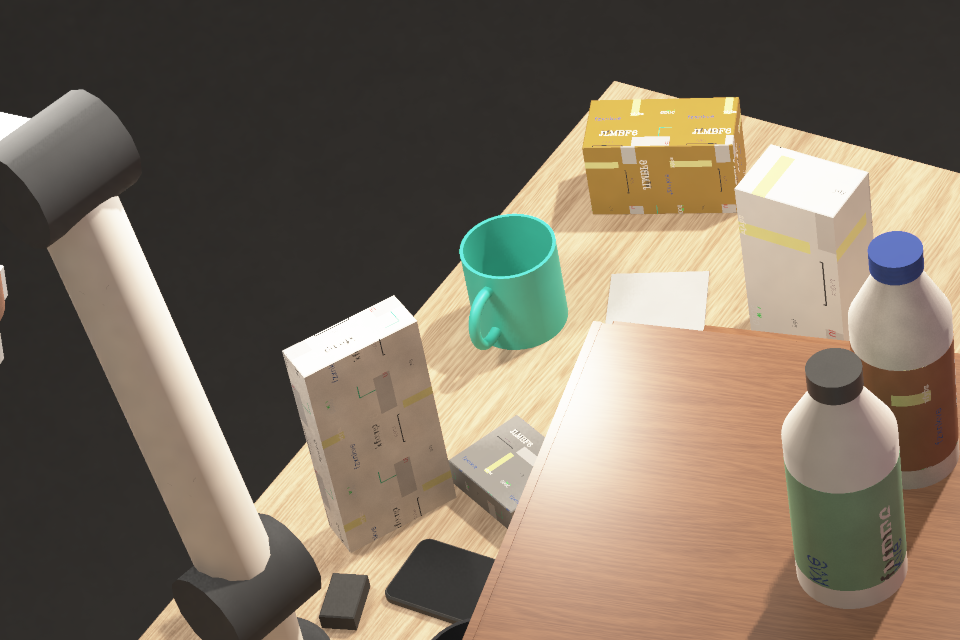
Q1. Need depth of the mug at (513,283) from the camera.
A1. Around 8.0 feet.

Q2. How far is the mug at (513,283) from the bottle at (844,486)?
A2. Around 3.1 feet.

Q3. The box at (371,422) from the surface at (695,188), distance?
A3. Around 1.5 feet.

